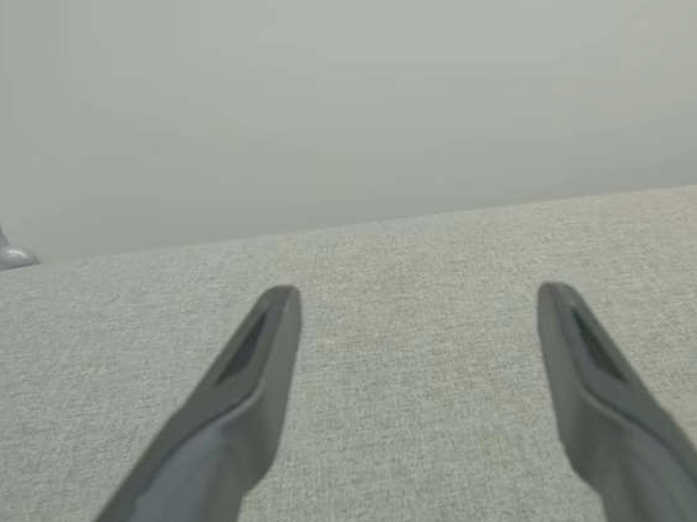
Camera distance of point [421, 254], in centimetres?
33.3
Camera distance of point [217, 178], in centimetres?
60.6
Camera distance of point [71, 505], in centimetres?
21.6
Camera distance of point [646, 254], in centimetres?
30.3
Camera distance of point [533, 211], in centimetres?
37.4
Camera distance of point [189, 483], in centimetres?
6.9
